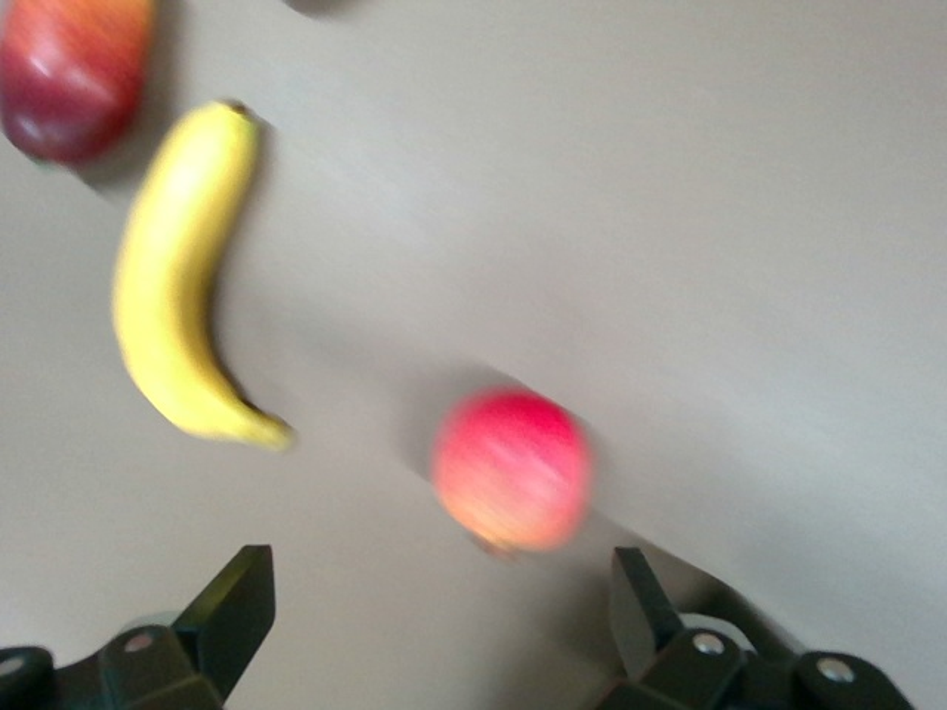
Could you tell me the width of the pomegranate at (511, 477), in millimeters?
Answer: It measures about 75 mm.
